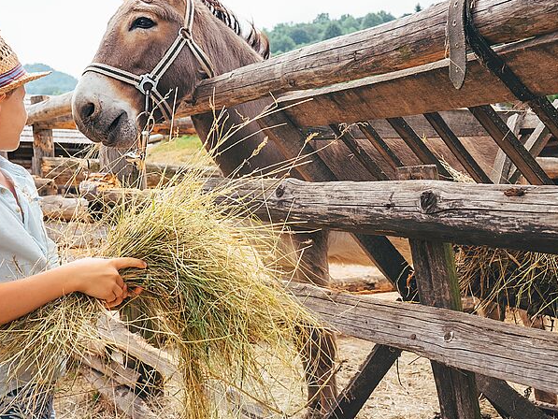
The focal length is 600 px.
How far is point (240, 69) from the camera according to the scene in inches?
121

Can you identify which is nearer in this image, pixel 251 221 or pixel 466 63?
pixel 466 63

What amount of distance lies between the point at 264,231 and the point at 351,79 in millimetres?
905

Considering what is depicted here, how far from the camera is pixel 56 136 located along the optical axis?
18.7 m

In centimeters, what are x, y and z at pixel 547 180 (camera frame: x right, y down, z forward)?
(116, -13, 259)

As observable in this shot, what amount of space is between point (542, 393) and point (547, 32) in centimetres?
332

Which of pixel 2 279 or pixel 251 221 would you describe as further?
pixel 251 221

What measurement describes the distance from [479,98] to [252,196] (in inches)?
41.7

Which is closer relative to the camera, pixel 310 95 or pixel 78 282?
pixel 78 282

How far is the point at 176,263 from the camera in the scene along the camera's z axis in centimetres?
176

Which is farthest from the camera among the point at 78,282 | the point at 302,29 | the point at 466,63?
the point at 302,29

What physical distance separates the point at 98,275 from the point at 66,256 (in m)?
0.70

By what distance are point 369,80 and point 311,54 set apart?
278 millimetres

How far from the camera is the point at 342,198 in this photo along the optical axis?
96.8 inches

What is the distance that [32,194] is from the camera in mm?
1974

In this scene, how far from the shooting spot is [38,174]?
824 cm

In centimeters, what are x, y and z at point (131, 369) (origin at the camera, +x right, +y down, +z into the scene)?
(-96, 105, 398)

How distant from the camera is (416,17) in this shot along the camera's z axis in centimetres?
221

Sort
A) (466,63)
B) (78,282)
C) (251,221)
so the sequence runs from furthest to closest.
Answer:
(251,221) → (466,63) → (78,282)

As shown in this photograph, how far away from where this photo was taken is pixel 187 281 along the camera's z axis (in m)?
1.79

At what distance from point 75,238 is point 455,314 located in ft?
4.67

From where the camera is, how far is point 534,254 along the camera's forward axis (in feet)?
8.79

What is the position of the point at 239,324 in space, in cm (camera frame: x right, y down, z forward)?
(-12, 35, 186)
